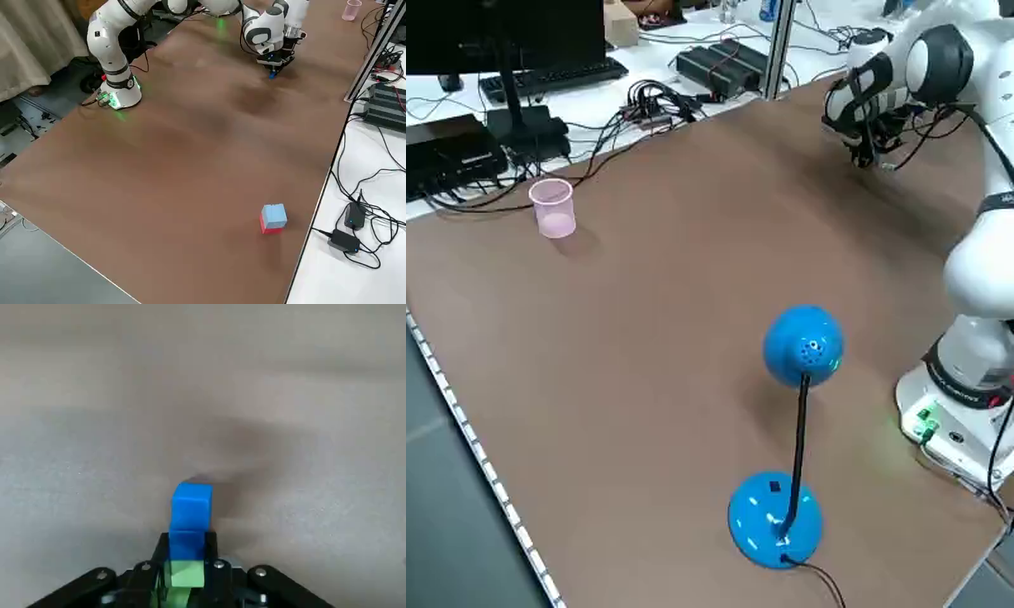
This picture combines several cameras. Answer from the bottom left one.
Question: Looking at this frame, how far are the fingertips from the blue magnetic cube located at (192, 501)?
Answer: 4.3 centimetres

